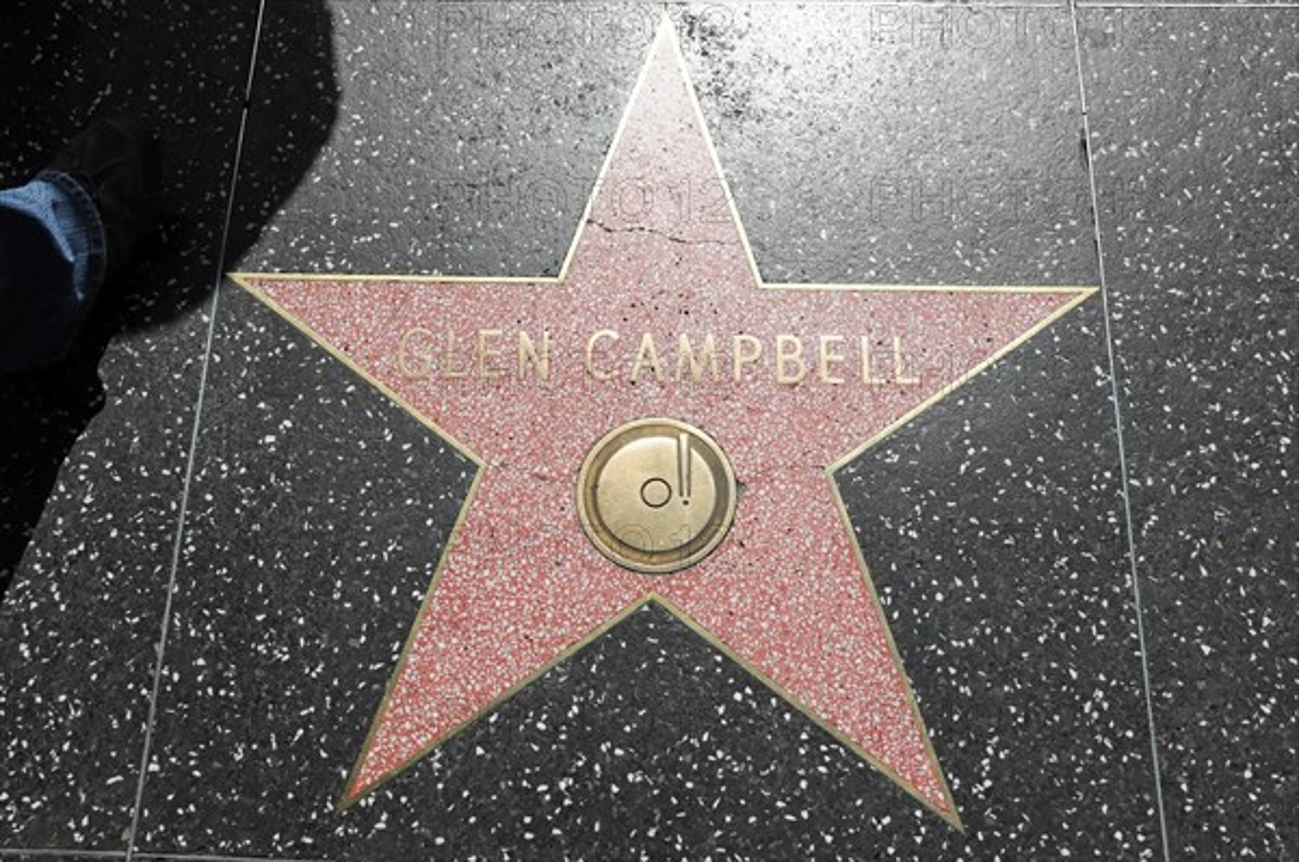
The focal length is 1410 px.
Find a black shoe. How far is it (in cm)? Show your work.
Pixel: (117, 183)
Opposite edges: (105, 120), (128, 260)
Apparent size = √((128 - 105)² + (260 - 120)²) = 142 px
Real size ≈ 14.8 cm
Distance from the camera = focal length × real size / apparent size = 1410 × 14.8 / 142 = 147.0 cm
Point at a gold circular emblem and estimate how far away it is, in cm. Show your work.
Pixel: (657, 494)
Opposite edges: (579, 501), (735, 490)
Apparent size = √((735 - 579)² + (501 - 490)²) = 156 px
Real size ≈ 15.7 cm
Distance from the camera = focal length × real size / apparent size = 1410 × 15.7 / 156 = 141.9 cm
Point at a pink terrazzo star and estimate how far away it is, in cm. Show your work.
Pixel: (568, 406)
Opposite edges: (237, 276), (1068, 308)
Apparent size = √((1068 - 237)² + (308 - 276)²) = 832 px
Real size ≈ 84.9 cm
Distance from the camera = focal length × real size / apparent size = 1410 × 84.9 / 832 = 143.9 cm
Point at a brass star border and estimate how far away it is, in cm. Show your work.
Pixel: (587, 263)
Opposite edges: (230, 276), (1081, 302)
Apparent size = √((1081 - 230)² + (302 - 276)²) = 851 px
Real size ≈ 88.2 cm
Distance from the camera = focal length × real size / apparent size = 1410 × 88.2 / 851 = 146.1 cm
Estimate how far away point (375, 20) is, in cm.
155.2
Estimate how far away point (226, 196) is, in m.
1.51
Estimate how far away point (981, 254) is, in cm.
147.3
